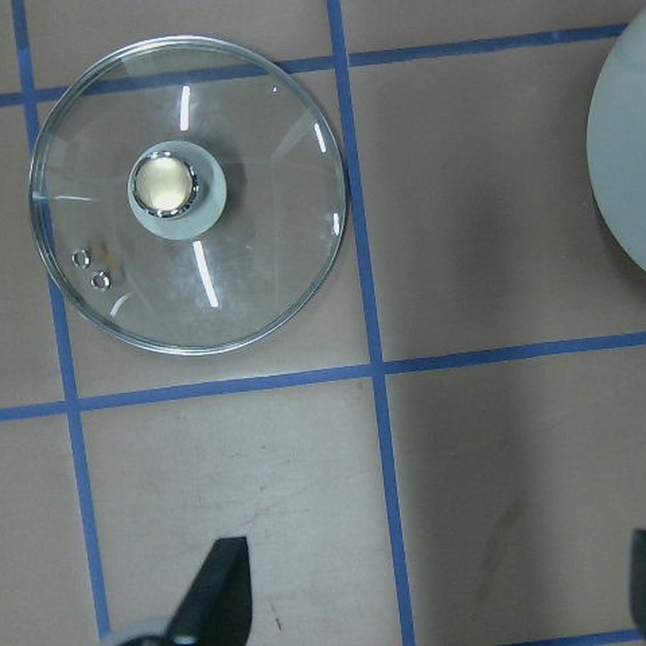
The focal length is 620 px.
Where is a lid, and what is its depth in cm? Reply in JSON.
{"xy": [250, 255], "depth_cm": 47.9}
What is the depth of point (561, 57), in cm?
47.5
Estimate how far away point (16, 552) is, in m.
0.488
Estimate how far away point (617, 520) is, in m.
0.494
